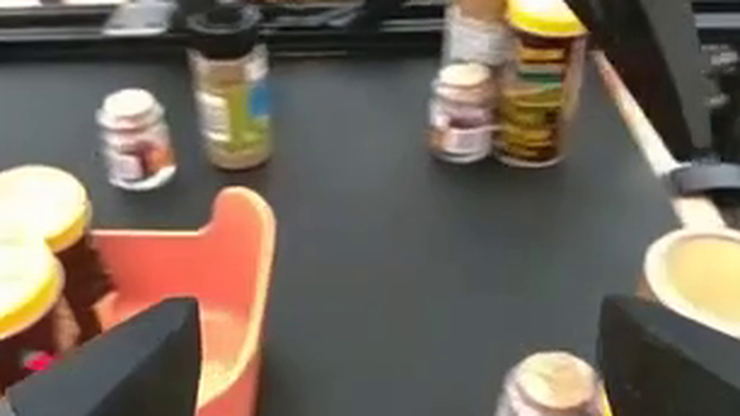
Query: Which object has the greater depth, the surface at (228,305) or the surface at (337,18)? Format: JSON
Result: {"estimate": "surface at (337,18)"}
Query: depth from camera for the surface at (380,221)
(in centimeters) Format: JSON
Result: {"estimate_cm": 50}
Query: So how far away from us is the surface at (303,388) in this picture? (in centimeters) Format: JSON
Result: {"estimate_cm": 39}
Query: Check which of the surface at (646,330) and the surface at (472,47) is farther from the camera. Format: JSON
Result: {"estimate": "surface at (472,47)"}
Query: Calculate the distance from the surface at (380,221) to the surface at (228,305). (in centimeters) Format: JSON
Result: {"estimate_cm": 12}
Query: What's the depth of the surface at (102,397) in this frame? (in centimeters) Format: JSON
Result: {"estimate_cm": 7}
